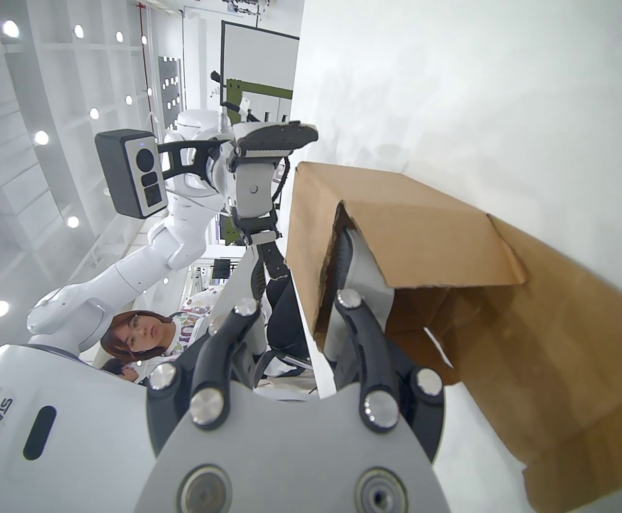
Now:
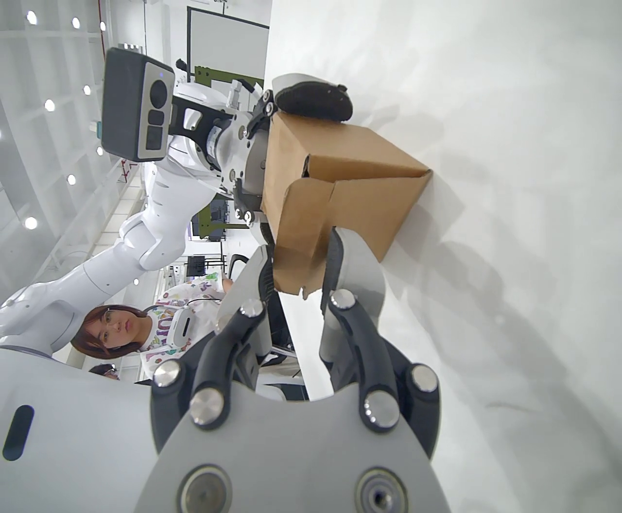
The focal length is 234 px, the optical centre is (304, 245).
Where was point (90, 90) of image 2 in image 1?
[131, 100]
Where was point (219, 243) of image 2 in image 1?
[245, 247]
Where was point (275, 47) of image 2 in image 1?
[304, 60]
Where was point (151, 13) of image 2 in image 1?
[188, 27]
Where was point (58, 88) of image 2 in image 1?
[102, 98]
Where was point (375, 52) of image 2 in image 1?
[412, 64]
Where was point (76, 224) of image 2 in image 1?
[114, 224]
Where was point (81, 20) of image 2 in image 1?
[124, 34]
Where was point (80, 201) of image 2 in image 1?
hidden
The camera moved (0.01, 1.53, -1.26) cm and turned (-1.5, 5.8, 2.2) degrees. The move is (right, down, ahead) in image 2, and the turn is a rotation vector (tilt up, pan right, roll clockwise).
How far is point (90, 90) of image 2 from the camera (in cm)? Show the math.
Same point in image 1: (131, 100)
Lens distortion: too large to triangulate
Estimated depth ≈ 500.3 cm
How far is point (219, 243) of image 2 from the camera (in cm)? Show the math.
Same point in image 1: (245, 247)
Lens distortion: small
Corrected for the turn = (245, 247) rotated by (1.5, -5.8, -2.2) degrees = (219, 244)
Shift in y = 244 − 243 = 1 px, too small to triangulate
Estimated depth ≈ 582.0 cm
